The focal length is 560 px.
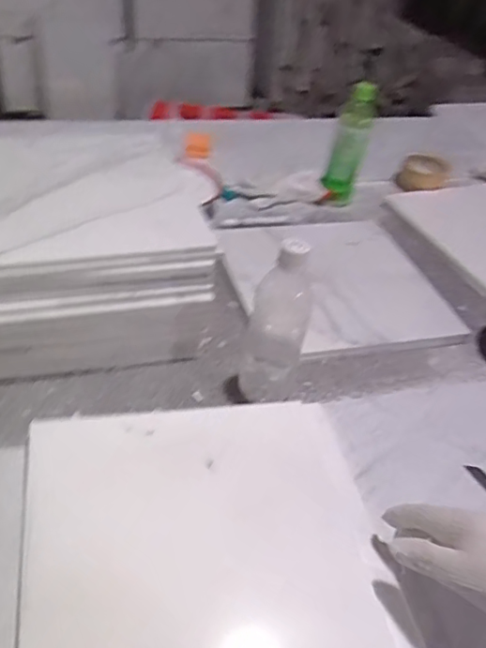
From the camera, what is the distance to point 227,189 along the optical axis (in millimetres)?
1051

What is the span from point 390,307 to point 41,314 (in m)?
0.488

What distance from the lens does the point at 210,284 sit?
675 millimetres

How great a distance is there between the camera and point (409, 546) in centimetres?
47.4

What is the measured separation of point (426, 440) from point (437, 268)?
1.215ft

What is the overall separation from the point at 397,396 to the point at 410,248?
1.164 ft

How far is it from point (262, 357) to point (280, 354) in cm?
2.3

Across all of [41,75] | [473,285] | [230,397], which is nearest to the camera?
[230,397]

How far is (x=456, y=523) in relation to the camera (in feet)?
1.534

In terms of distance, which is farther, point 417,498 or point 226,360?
point 226,360

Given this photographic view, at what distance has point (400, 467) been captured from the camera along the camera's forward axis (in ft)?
2.041

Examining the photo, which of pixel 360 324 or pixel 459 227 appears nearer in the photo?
pixel 360 324

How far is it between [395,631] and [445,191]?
2.805ft

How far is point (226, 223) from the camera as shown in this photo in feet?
3.190

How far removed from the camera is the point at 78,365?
68.4cm

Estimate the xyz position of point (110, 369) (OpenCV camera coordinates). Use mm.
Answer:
(-168, 57, 700)

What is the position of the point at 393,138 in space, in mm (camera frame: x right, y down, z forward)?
(365, -451, 1441)

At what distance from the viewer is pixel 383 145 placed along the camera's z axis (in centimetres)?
144.4

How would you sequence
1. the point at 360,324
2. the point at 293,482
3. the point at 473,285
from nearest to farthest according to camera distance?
the point at 293,482
the point at 360,324
the point at 473,285

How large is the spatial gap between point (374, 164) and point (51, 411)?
112.8 centimetres

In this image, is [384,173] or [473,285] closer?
[473,285]

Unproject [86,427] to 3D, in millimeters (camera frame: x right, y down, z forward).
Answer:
(-166, 110, 584)

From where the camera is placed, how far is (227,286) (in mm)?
837
